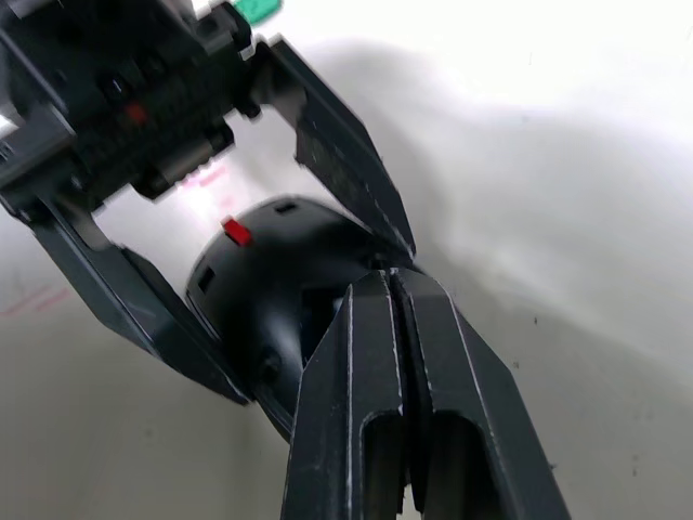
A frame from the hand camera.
Prompt: Find the distance between the spot at [209, 145] and the camera. Report lengths in cm.
Response: About 14.0 cm.

Prompt: Looking at this photo, what's the depth of the spot at [116, 135]? Report lengths in cm.
Response: I'd say 11.0 cm.

Prompt: Estimate how far from the lens the spot at [257, 264] is. Report lengths in cm.
Response: It's 12.4 cm away.

Prompt: How far is the spot at [219, 60] from me, looking through this camera? Report lengths in cm.
Response: 11.8 cm or so.

Prompt: How far does the spot at [4, 189] lie from the point of view of this shot? Report lengths in cm.
Response: It's 9.9 cm away.

Prompt: camera to the spot at [596, 363] distance pls
Report lengths in cm.
Response: Its depth is about 11.2 cm.

